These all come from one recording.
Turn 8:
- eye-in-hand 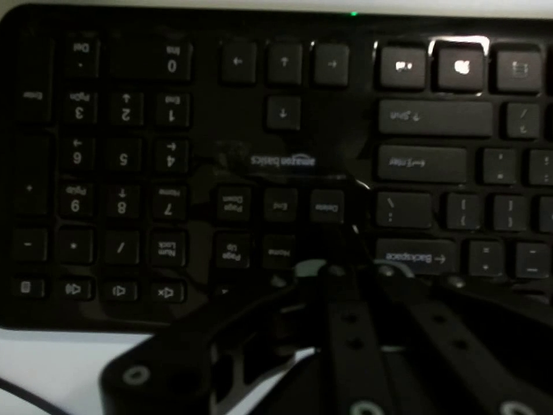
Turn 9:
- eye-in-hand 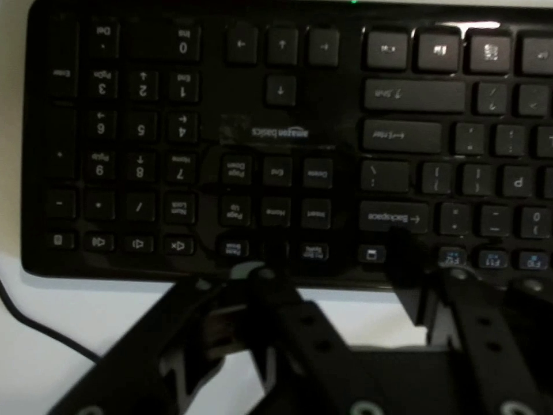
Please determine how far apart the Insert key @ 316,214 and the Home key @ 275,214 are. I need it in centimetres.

1.9

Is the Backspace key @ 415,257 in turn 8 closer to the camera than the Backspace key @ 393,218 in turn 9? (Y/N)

Y

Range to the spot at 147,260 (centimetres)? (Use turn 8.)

17.3

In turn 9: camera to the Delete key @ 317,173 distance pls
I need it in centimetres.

20.0

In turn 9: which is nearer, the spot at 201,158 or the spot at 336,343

spot at 336,343

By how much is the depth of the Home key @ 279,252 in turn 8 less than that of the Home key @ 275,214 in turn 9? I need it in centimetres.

2.7

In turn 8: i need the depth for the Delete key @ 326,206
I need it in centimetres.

17.4

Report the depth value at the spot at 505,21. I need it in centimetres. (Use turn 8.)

18.0

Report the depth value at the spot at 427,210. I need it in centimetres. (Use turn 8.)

17.6

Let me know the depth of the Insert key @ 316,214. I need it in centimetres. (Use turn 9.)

20.1

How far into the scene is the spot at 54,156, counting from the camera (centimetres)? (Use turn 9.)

19.6

